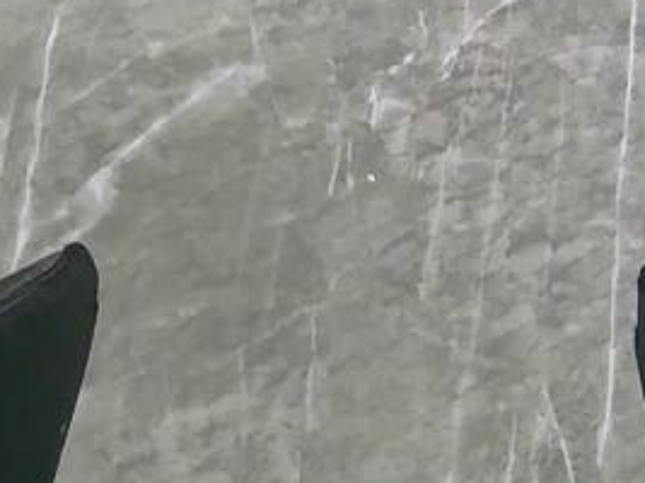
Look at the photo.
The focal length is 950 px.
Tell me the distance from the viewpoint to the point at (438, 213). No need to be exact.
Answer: 18 in
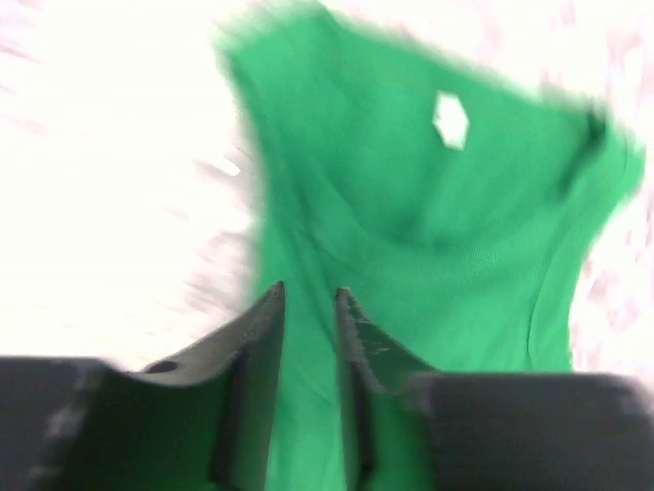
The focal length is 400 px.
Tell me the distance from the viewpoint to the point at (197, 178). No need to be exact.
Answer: 8 in
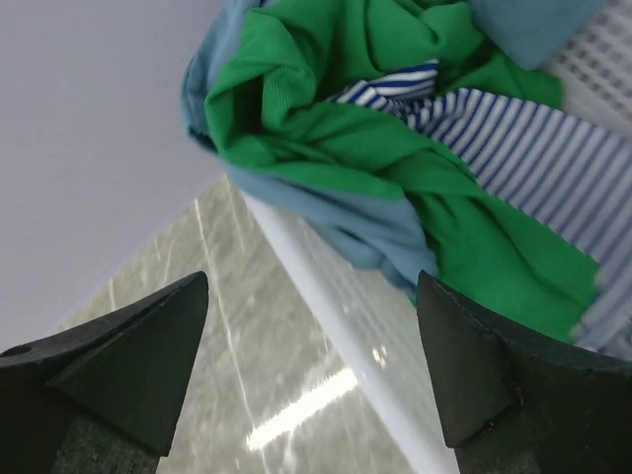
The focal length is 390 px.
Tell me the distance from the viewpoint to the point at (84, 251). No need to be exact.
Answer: 16 in
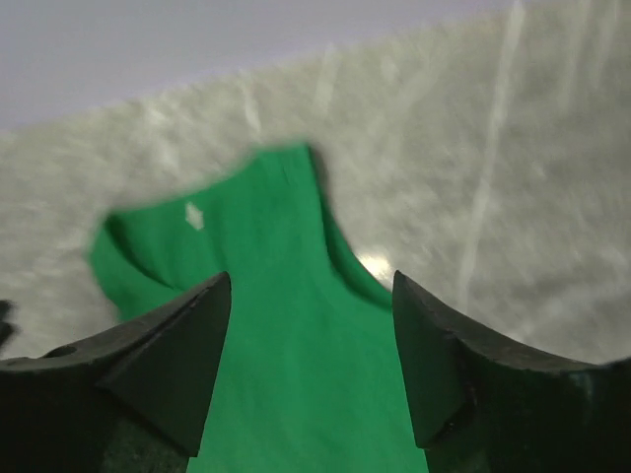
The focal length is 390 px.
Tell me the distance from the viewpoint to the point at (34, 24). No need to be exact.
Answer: 12 in
